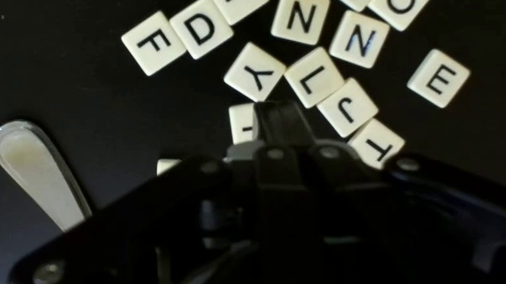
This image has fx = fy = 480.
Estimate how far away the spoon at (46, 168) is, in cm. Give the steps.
Real size ≈ 2.2 cm
Edges: (23, 189), (62, 156)
Size in the image = sqrt((62 - 23)^2 + (189 - 156)^2) = 51 px
Distance = focal length * real size / size in the image = 480 * 2.2 / 51 = 20.7 cm
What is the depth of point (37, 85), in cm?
18.8
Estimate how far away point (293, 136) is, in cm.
14.0
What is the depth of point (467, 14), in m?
0.190
